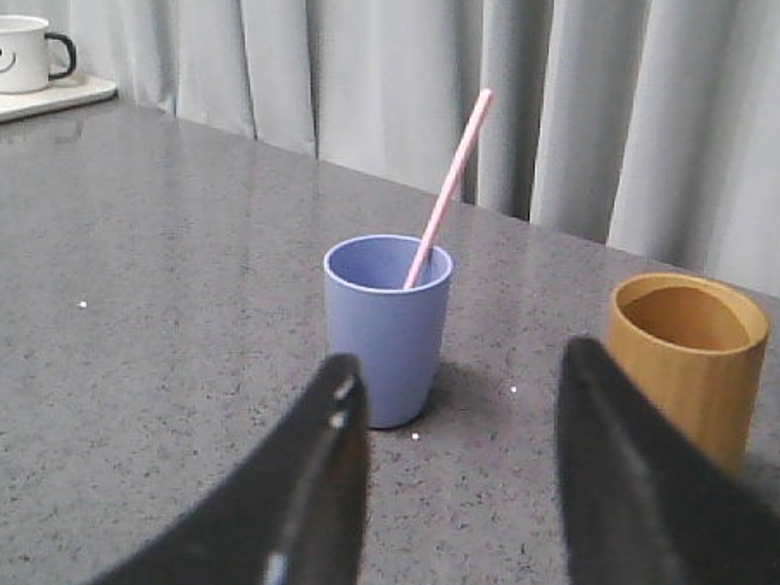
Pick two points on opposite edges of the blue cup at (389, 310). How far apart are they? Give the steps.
Physical size ≈ 11.9 cm
Edges: (389, 235), (389, 427)
Apparent size = 427 - 235 = 192 px
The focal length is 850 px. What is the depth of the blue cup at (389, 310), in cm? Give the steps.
Distance from the camera = focal length * physical size / apparent size = 850 * 11.9 / 192 = 52.7 cm
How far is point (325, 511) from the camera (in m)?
0.08
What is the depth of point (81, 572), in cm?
41.5
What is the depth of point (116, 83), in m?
1.15
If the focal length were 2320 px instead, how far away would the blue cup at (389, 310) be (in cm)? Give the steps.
Distance from the camera = focal length * physical size / apparent size = 2320 * 11.9 / 192 = 143.8 cm
